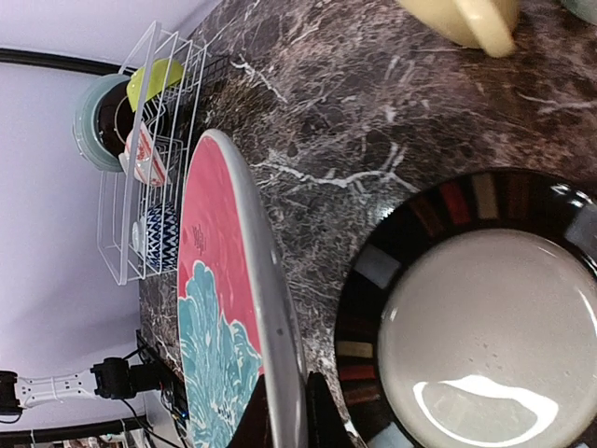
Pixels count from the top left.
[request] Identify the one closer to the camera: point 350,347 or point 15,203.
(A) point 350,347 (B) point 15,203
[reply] (A) point 350,347
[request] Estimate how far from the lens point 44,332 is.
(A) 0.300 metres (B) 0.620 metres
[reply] (B) 0.620 metres
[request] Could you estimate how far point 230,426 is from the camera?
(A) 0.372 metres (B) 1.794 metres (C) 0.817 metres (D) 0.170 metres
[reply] (D) 0.170 metres
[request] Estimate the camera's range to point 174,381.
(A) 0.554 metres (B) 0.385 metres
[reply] (A) 0.554 metres
